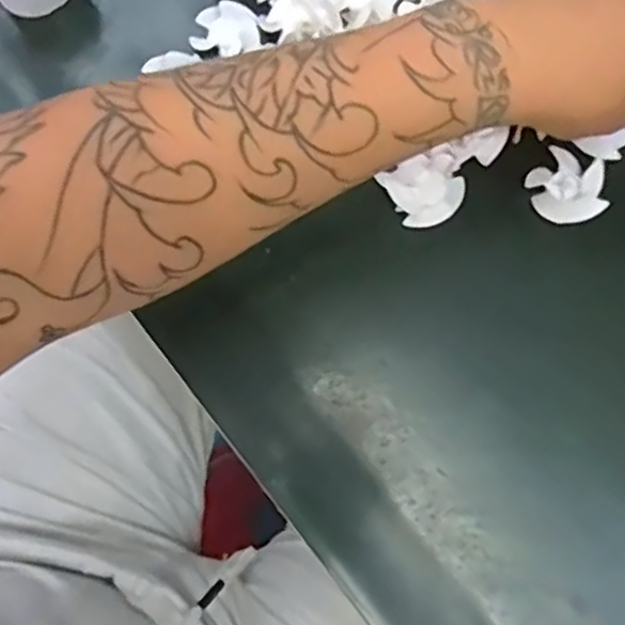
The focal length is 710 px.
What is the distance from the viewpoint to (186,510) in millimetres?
563

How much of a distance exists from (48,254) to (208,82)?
8.7cm

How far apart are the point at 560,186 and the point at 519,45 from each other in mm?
131

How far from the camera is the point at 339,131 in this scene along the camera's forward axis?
0.27m

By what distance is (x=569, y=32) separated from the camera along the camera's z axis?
27.0cm

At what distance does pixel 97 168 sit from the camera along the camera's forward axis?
9.81 inches

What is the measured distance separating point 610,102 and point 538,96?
4.3cm

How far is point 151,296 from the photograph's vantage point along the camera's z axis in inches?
11.65

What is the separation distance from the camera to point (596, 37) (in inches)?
10.81

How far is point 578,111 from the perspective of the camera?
0.30 metres

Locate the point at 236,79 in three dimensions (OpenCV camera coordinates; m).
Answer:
(-0.029, -0.089, 0.266)

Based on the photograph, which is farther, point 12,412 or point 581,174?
point 12,412

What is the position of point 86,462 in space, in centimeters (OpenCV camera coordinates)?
(-16.7, 10.9, 52.8)

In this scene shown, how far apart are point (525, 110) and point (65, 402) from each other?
1.274 feet

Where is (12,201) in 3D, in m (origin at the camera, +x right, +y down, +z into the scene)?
(-0.104, -0.039, 0.244)

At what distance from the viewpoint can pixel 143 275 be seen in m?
0.28

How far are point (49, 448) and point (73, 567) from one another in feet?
0.31

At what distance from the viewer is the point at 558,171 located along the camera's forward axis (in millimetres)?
384

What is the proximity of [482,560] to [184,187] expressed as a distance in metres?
0.24
